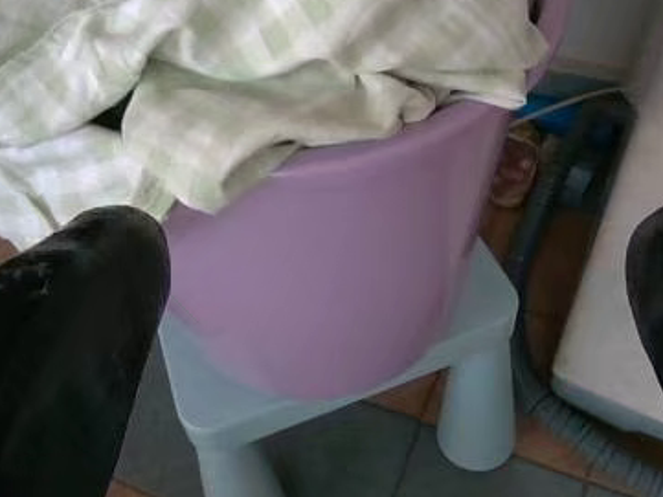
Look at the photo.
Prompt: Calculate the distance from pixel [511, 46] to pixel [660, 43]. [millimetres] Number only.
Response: 196

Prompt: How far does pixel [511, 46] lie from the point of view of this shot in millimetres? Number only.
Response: 315

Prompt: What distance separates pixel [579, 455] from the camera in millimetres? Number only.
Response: 852

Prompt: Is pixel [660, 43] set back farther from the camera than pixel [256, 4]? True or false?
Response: true

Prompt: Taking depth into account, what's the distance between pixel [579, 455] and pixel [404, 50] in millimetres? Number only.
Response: 682

